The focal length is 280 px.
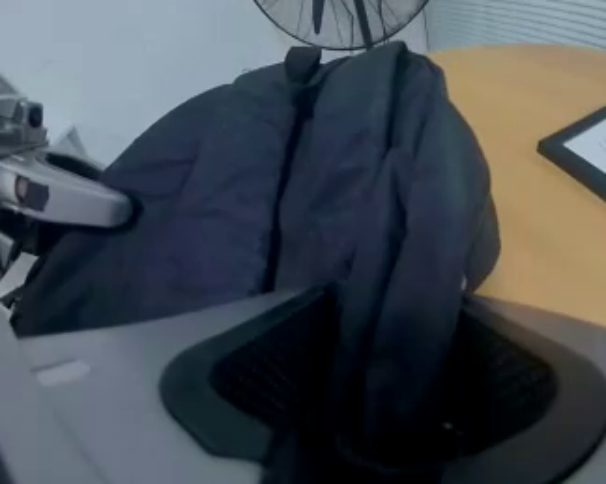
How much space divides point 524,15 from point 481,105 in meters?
0.572

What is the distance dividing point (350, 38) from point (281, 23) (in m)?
0.269

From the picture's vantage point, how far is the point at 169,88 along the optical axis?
1.203 m

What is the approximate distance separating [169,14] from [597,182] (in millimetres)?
1476

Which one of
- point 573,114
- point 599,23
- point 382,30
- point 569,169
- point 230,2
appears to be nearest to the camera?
point 569,169

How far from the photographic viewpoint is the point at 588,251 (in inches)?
5.47

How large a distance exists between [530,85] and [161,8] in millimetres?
1383

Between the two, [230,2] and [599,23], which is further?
[230,2]

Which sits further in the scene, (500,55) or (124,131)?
(124,131)

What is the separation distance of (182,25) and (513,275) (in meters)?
1.431

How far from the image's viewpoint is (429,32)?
881mm

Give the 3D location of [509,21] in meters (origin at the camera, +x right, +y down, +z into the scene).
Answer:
(0.565, -0.608, 0.487)

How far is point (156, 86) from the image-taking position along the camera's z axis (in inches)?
46.63

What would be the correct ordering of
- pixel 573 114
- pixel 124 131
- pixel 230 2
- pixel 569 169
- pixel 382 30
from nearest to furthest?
pixel 569 169 < pixel 573 114 < pixel 382 30 < pixel 230 2 < pixel 124 131

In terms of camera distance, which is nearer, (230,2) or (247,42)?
(230,2)

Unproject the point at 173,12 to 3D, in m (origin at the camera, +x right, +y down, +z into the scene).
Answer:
(-0.626, -0.906, 0.953)

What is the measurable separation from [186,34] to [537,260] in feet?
4.706

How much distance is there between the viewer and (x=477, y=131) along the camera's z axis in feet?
0.823

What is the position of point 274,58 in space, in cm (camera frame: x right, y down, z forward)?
(-17.9, -83.3, 116.5)

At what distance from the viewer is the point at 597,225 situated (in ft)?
0.466

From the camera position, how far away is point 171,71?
1.144m

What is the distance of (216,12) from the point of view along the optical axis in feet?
3.212

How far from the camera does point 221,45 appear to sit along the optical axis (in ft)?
3.582
